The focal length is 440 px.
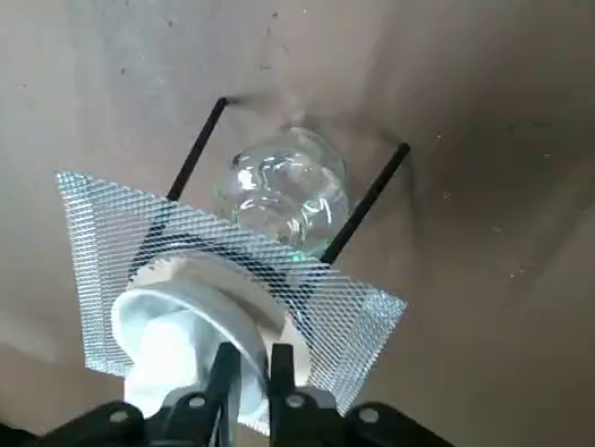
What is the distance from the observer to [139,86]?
0.27 m

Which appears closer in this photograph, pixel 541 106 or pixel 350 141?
pixel 541 106

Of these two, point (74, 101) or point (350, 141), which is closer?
point (350, 141)

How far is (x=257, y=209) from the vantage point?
0.773ft

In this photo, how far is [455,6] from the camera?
0.20 meters

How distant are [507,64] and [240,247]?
157 mm

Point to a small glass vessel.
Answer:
(286,187)

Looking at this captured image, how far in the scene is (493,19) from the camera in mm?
200

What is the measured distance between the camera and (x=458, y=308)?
1.011 ft

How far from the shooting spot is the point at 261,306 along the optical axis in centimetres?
16.1

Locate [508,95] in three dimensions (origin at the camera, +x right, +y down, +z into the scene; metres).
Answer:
(0.104, -0.063, 0.217)

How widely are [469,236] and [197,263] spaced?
0.18 m

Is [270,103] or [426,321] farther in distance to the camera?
[426,321]

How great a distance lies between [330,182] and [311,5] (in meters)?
0.09

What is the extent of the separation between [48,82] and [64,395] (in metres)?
0.49

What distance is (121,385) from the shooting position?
0.54 metres

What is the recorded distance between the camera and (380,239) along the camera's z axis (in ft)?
0.96

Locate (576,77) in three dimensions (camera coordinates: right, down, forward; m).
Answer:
(0.129, -0.068, 0.205)
